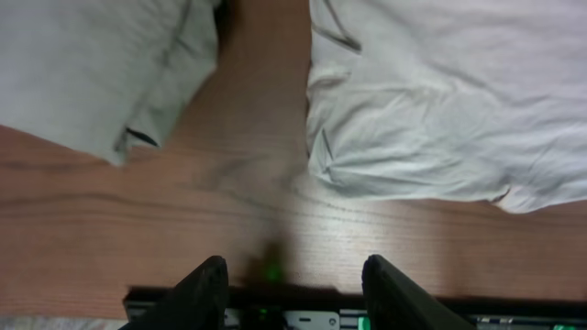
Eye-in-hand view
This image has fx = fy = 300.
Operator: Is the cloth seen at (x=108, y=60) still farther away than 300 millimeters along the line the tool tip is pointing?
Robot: nope
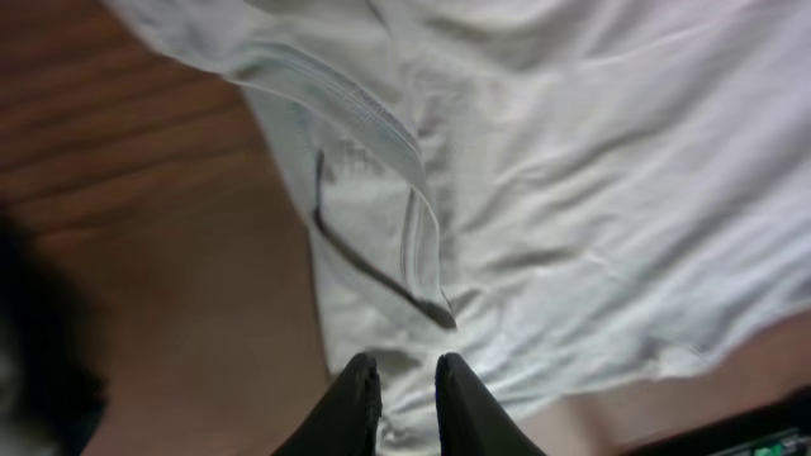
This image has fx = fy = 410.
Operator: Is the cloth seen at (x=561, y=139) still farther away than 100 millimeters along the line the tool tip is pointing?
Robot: yep
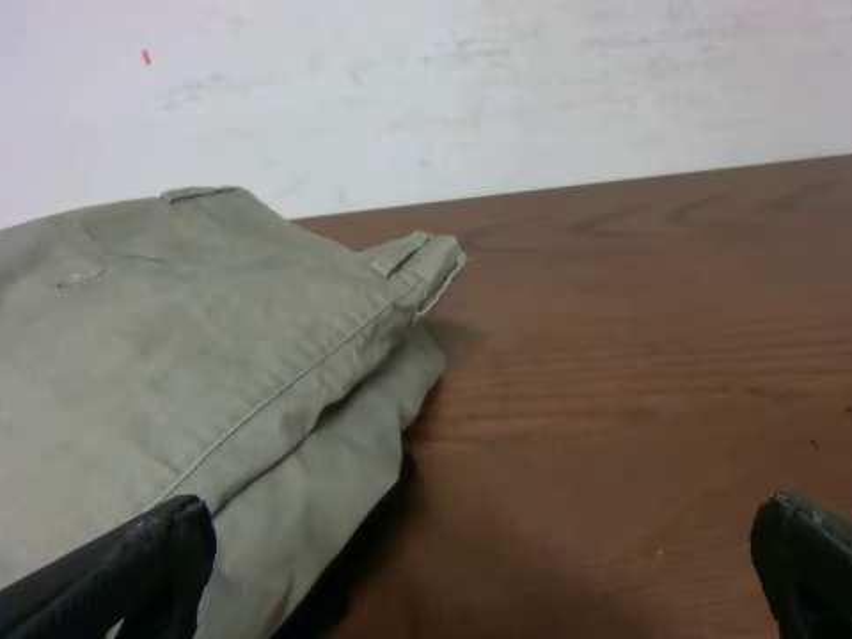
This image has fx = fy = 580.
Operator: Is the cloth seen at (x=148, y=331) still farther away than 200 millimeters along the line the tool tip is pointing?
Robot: nope
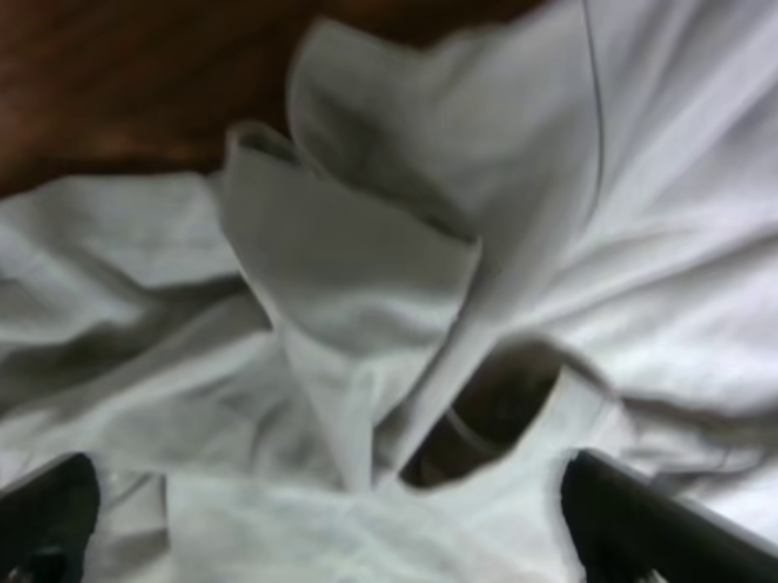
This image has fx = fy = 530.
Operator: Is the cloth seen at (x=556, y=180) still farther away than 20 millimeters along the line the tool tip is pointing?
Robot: yep
